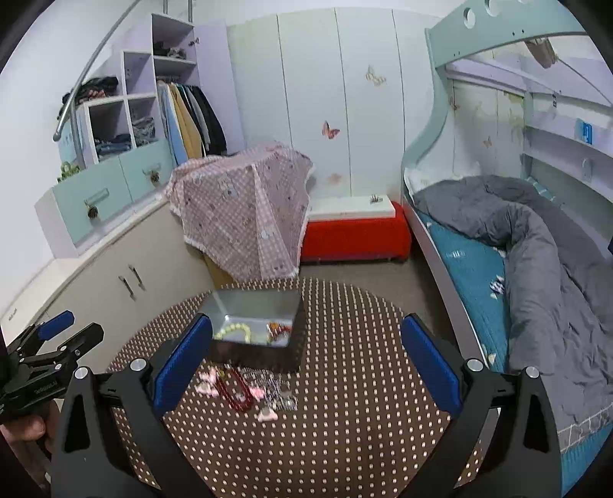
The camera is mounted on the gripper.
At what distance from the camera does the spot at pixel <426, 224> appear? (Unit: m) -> Roughly 1.14 meters
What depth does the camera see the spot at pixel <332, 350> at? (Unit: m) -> Roughly 0.30 meters
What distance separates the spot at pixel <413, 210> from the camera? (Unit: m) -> Roughly 1.32 meters
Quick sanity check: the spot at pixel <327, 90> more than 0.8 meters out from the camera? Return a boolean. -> True
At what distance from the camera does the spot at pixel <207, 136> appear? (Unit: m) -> Roughly 1.27 meters
